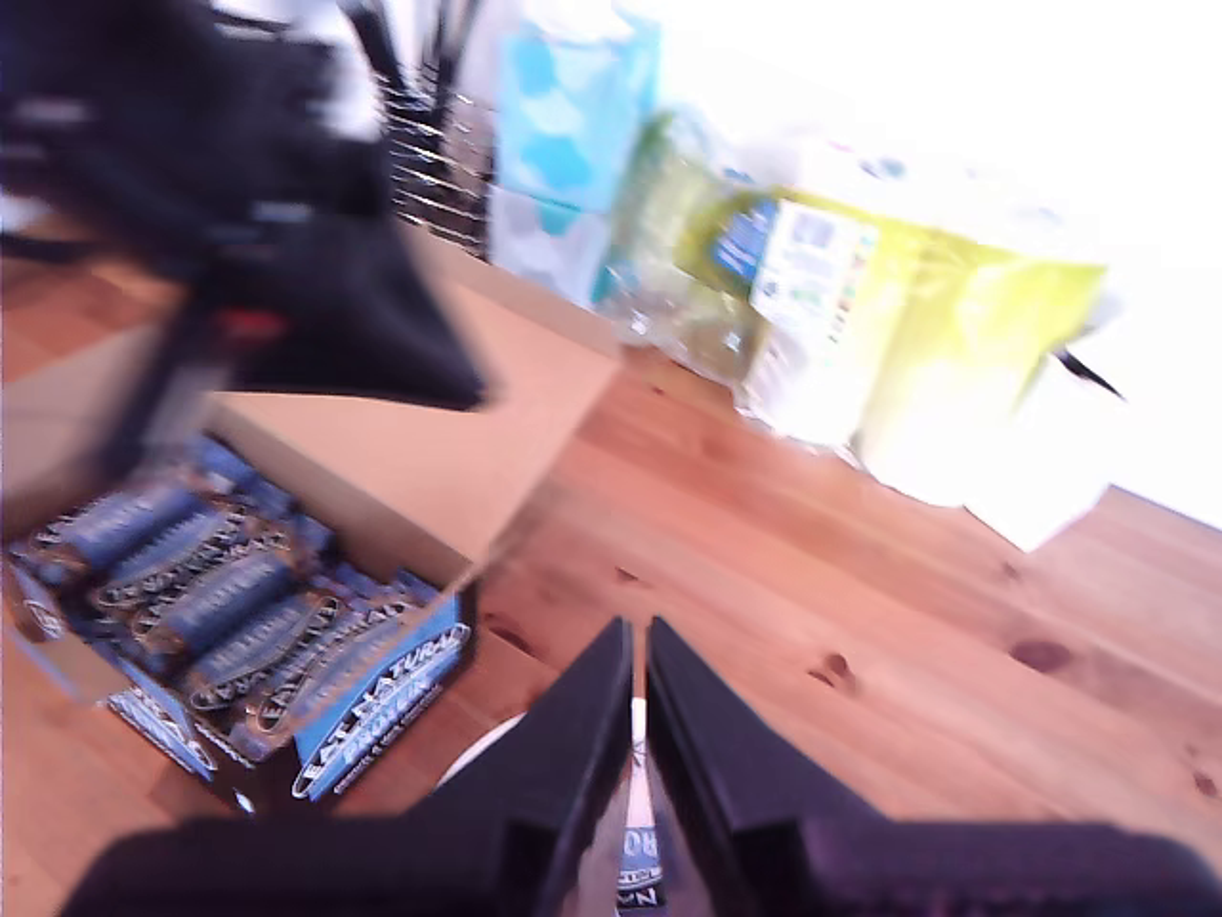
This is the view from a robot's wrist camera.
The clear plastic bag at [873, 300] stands 220 millimetres high.
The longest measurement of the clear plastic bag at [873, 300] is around 368 millimetres.
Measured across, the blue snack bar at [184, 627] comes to 36 millimetres.
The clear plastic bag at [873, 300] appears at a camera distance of 609 millimetres.
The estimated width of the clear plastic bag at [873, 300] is 225 millimetres.
